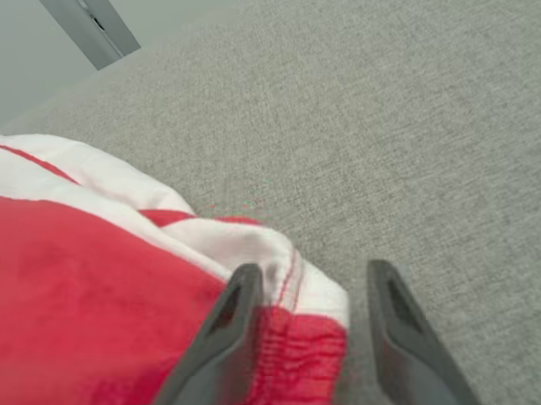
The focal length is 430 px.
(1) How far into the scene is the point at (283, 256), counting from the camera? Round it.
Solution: 5 inches
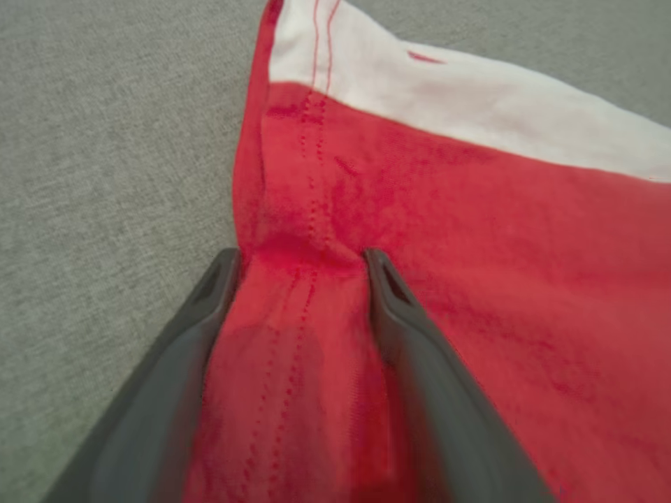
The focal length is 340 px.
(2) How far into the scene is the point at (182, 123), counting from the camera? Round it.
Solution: 4 inches
